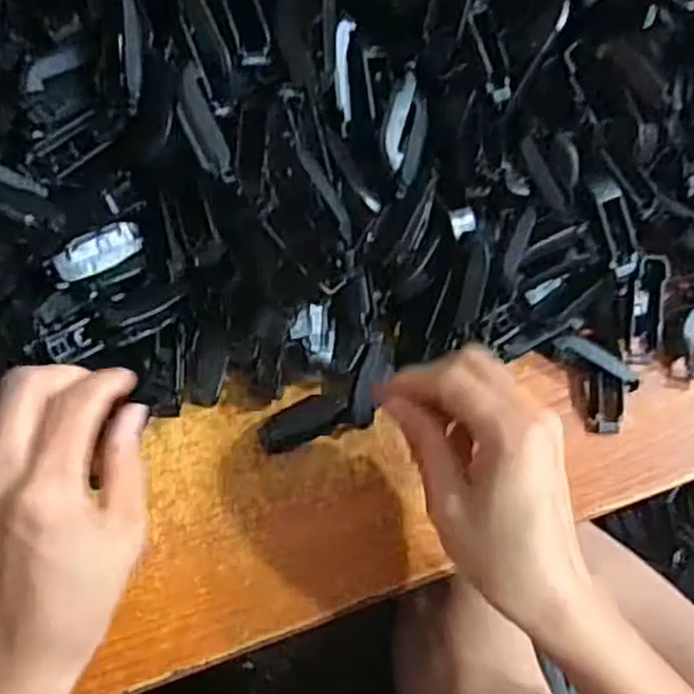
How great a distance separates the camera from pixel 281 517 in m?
0.389

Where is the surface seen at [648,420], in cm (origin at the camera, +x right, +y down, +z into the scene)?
(16.6, 4.3, 43.3)

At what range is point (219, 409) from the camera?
0.402 metres

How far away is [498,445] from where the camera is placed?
0.303 metres

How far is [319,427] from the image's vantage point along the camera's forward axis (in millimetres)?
404

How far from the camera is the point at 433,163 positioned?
1.298 feet

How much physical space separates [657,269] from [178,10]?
0.269 meters

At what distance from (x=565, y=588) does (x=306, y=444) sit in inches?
6.03

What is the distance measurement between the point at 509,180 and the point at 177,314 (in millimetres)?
180

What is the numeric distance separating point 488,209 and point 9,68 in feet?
0.769

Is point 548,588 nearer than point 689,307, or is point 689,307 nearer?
point 548,588

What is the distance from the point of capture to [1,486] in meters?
0.265

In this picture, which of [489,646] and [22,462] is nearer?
[22,462]

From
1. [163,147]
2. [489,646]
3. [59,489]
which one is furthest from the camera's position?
[489,646]

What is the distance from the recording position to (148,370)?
0.366 metres

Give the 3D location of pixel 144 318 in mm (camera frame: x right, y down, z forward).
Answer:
(-99, -12, 371)

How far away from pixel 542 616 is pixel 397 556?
0.332 feet

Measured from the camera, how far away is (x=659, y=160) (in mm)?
431

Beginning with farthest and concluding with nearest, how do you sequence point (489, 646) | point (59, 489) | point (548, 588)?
point (489, 646) > point (548, 588) > point (59, 489)

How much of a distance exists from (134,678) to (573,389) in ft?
0.907

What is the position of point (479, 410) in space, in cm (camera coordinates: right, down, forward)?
(5.3, 2.7, 31.3)

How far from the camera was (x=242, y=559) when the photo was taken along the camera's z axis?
379 mm

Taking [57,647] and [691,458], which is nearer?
[57,647]
